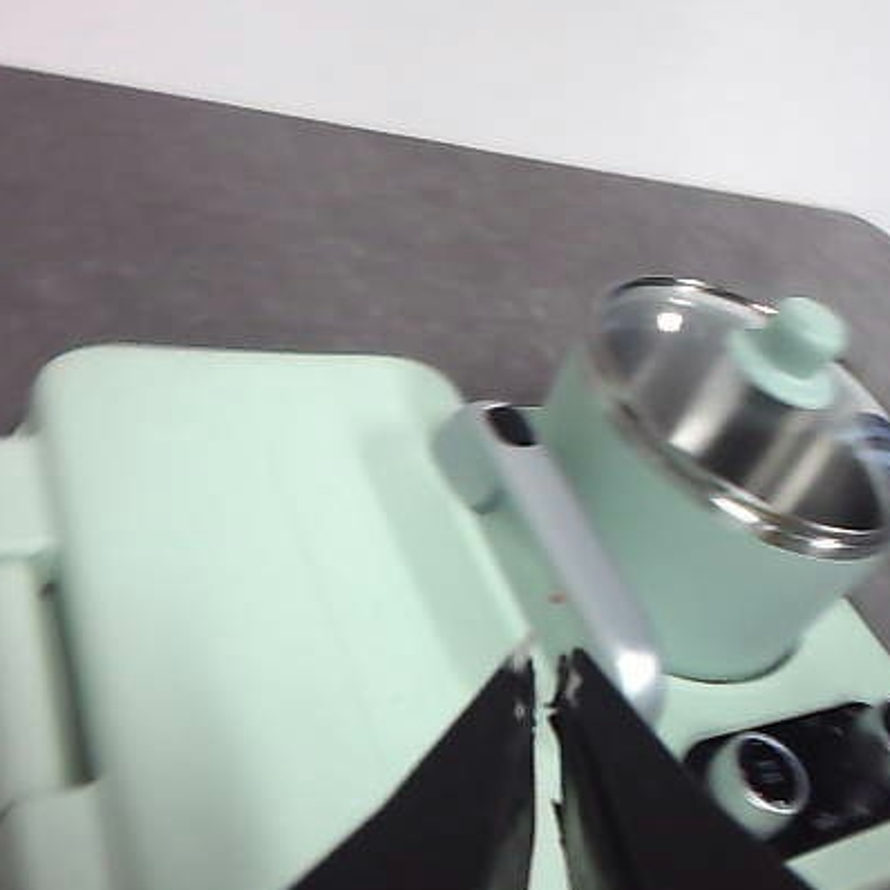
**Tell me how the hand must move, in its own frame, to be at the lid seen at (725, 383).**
71 mm right, 51 mm down, 288 mm forward

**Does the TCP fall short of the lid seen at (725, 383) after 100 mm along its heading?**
yes

